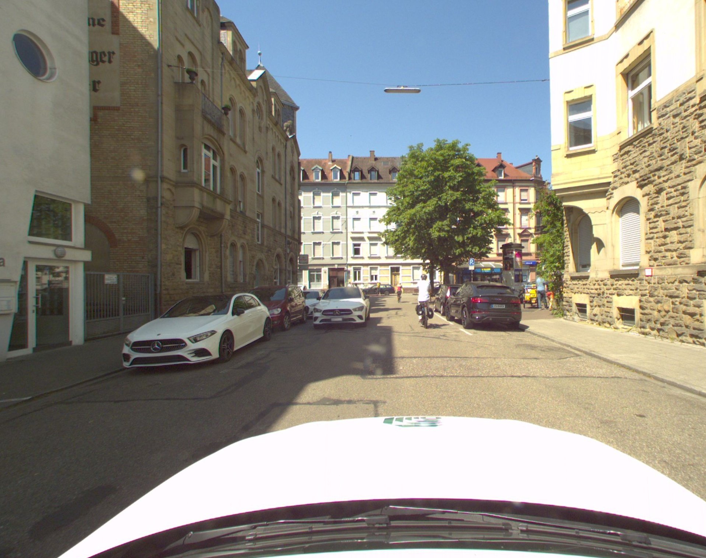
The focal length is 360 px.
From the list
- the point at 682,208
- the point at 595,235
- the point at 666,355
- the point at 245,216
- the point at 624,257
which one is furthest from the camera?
the point at 245,216

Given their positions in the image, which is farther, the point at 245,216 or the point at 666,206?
the point at 245,216

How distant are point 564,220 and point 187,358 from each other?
1339cm

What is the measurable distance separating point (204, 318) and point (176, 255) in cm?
783

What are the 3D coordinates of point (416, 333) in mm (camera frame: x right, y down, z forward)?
(1920, 1578, 10272)

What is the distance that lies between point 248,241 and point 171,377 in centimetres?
1562

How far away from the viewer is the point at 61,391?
21.6 feet

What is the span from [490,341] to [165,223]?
12.1 meters

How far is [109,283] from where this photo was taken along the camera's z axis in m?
14.2

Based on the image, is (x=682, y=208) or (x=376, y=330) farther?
(x=376, y=330)

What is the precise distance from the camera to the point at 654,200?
319 inches

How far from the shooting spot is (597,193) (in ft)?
34.1

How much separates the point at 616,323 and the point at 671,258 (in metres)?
2.82

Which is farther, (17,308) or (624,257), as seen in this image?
(624,257)

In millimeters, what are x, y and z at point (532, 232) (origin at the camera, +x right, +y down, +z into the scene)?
(25869, -6624, 48050)

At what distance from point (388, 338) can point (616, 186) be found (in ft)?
26.7

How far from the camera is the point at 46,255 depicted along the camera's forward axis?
9691 millimetres

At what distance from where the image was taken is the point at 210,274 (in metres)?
17.5

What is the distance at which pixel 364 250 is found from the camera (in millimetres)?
50887

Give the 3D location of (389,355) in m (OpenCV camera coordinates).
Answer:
(0.79, 1.56, 7.29)

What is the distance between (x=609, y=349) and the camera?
7.27m

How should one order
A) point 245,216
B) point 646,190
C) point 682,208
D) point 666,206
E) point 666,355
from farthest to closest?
point 245,216 > point 646,190 > point 666,206 > point 682,208 > point 666,355

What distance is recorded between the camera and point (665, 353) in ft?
21.0
